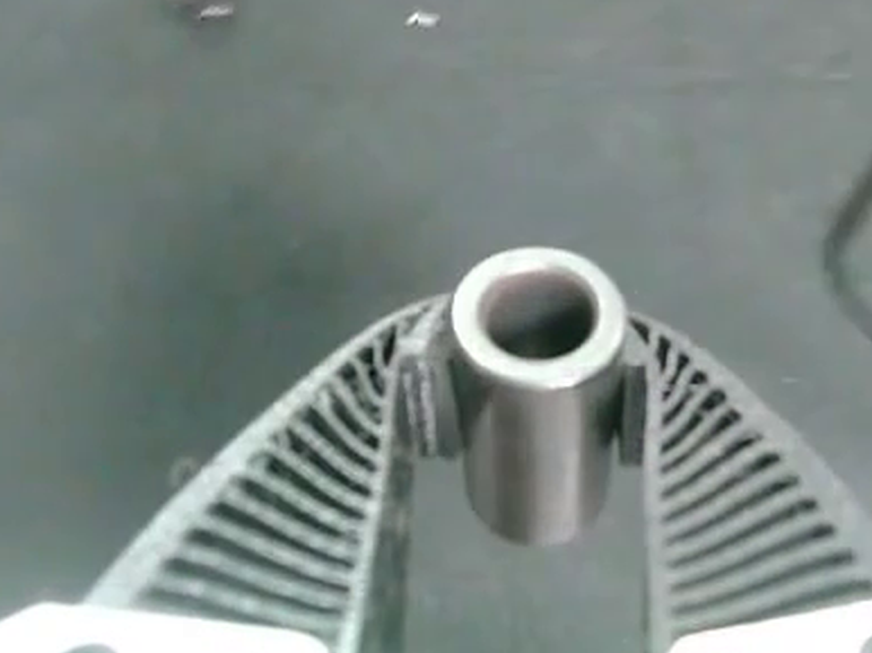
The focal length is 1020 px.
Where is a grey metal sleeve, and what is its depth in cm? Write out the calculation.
Position in the image: (534, 315)
Endpoints: (457, 396), (620, 396)
Apparent span = 620 - 457 = 163 px
Physical span: about 1.8 cm
Distance = focal length * physical span / apparent span = 1020 * 1.8 / 163 = 11.3 cm
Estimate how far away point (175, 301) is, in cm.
28.4
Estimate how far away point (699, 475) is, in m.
0.100
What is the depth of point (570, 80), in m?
0.295
